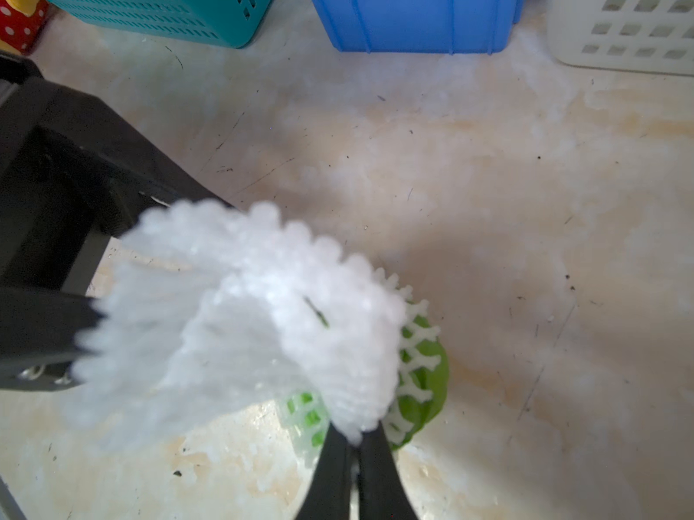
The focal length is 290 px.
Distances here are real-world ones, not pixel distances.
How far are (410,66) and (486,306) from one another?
6.07 inches

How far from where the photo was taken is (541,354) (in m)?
0.140

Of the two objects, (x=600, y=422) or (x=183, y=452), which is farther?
(x=183, y=452)

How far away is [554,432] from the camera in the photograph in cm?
13.2

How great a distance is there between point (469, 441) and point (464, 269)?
0.259 feet

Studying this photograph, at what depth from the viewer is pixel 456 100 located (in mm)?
180

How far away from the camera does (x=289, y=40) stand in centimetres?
23.9

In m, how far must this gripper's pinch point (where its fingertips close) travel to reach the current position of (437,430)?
0.075

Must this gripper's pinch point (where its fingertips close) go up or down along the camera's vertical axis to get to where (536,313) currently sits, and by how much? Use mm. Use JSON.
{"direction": "up", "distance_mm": 25}

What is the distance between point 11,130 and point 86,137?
16mm

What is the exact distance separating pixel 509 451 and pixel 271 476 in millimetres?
128

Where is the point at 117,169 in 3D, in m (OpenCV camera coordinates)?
(-0.077, -0.028, 0.097)

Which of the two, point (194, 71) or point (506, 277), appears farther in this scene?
point (194, 71)

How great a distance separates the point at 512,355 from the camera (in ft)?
0.471

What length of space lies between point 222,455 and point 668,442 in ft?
0.731

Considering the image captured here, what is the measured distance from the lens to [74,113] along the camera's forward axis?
93 millimetres

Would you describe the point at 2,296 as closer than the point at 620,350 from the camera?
Yes

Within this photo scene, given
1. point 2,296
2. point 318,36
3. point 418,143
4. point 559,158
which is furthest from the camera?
point 318,36

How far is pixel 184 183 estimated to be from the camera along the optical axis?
108mm

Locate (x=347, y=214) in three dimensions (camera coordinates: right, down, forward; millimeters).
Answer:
(1, -27, 188)

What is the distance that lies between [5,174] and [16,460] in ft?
0.978

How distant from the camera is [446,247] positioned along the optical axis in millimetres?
164

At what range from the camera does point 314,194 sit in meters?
0.199

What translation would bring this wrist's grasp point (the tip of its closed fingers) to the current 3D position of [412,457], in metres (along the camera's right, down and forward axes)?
(0.033, 0.044, 0.053)

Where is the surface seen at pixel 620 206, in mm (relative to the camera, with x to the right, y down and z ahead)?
(134, -24, 141)

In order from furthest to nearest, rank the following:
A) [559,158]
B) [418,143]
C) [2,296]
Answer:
[418,143] → [559,158] → [2,296]

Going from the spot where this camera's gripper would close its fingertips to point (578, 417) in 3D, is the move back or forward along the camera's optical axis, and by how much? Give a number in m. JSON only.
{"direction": "forward", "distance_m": 0.035}
